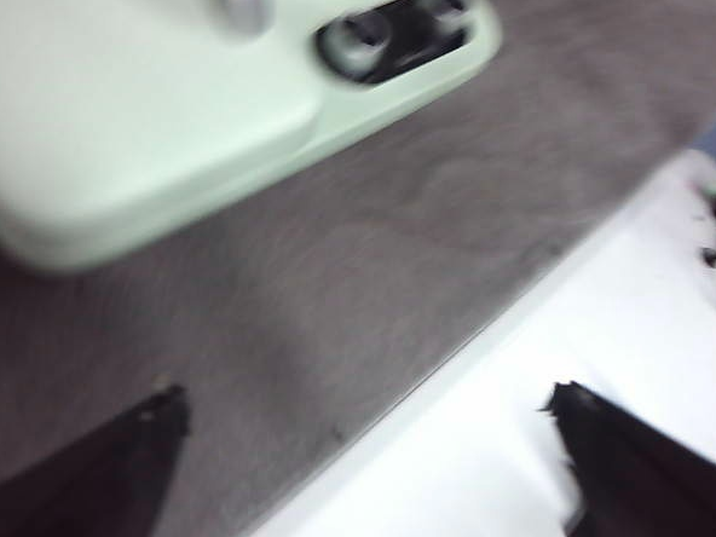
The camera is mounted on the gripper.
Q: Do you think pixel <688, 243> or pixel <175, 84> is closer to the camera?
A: pixel <175, 84>
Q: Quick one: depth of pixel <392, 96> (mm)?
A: ~335 mm
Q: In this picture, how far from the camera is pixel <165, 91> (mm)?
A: ~248 mm
